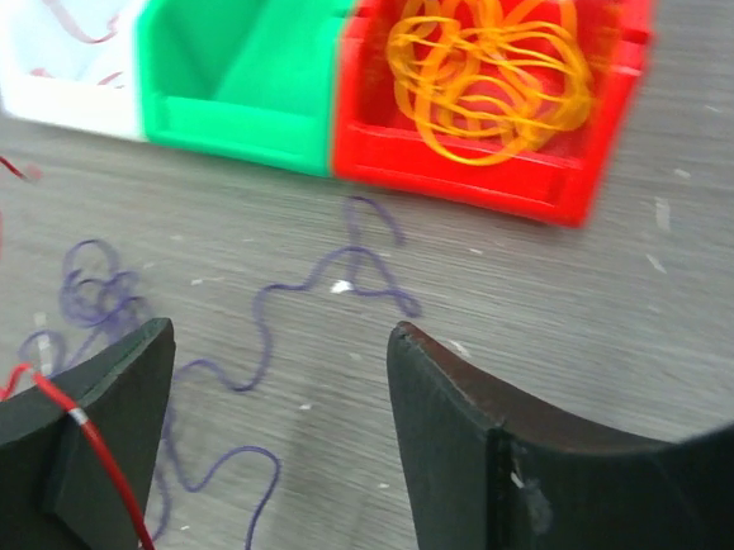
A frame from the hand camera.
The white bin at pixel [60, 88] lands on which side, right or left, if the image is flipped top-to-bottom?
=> left
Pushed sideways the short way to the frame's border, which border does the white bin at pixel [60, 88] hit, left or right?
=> left
